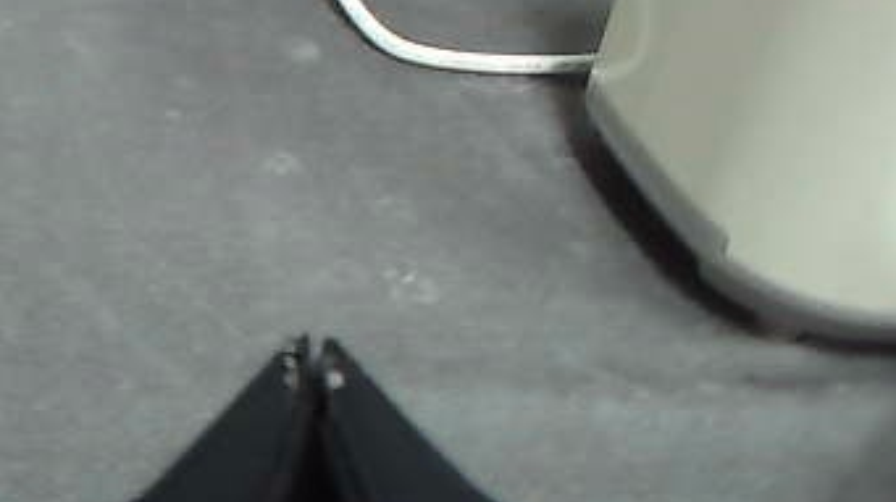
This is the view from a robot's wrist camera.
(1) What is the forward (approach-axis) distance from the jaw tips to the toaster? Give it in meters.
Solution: 0.186 metres.
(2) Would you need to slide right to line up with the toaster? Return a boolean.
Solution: True
